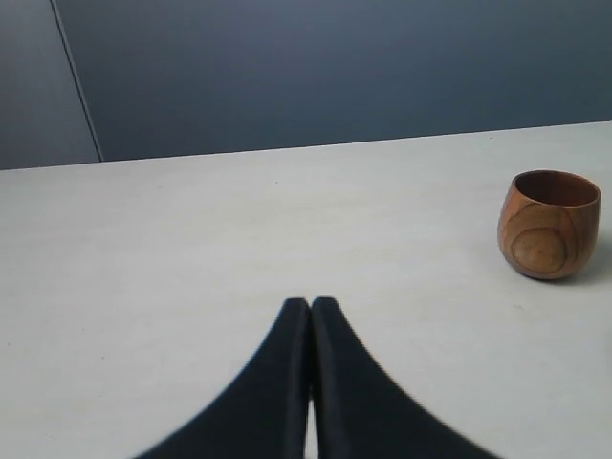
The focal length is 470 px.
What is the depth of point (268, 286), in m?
0.417
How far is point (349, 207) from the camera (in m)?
0.528
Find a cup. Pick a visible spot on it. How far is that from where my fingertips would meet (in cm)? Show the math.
Where the fingertips would meet: at (310, 333), depth: about 12.0 cm
Cup: at (547, 225), depth: about 36.9 cm
Forward = object depth - fingertip depth = 36.9 - 12.0 = 24.9 cm
Right of the fingertips: about 18.7 cm
Down from the fingertips: about -1.9 cm
Straight-line distance = sqrt(forward^2 + right^2 + down^2) = sqrt(24.9^2 + 18.7^2 + (-1.9)^2) = 31.2 cm
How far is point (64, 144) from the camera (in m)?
0.921
